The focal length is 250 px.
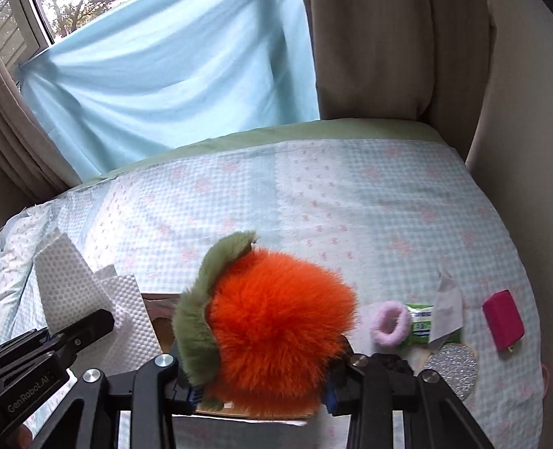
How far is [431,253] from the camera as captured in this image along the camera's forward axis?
1.353ft

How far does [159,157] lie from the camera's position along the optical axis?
76.7 cm

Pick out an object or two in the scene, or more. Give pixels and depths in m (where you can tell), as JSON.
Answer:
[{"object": "green packet", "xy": [421, 323], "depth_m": 0.322}, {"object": "magenta pouch", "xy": [502, 323]}, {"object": "grey cloth", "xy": [447, 309], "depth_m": 0.312}, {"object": "checked bedspread", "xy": [339, 200], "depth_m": 0.523}, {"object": "pink scrunchie", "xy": [390, 323], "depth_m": 0.319}, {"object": "silver glitter disc", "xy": [453, 366], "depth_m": 0.271}]

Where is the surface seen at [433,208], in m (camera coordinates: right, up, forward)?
(0.344, 0.043, 0.470)

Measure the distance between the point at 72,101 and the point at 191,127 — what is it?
613 mm

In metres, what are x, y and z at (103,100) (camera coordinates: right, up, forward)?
(-0.721, 0.564, 0.781)

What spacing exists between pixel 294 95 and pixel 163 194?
61.6cm

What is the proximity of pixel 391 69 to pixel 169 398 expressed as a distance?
0.804m

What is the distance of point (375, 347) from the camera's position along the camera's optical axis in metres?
0.339

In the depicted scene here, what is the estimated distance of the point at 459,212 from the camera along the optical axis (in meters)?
0.451

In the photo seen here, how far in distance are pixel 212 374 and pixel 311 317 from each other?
0.037 meters

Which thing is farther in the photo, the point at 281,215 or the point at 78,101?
the point at 78,101

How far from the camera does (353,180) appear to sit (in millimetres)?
552

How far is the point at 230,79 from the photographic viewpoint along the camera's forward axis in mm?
812

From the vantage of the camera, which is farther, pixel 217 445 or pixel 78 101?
pixel 78 101

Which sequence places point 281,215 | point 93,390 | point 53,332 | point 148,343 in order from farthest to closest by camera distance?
1. point 281,215
2. point 148,343
3. point 53,332
4. point 93,390

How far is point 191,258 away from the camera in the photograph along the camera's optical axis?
1.643 feet

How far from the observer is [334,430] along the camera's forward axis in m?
0.267
